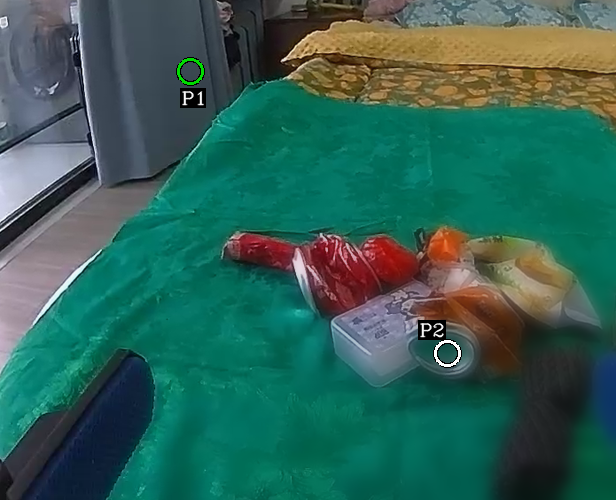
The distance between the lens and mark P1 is 2.08 meters.
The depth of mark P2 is 0.37 meters.
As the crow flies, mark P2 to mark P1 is 1.97 meters.
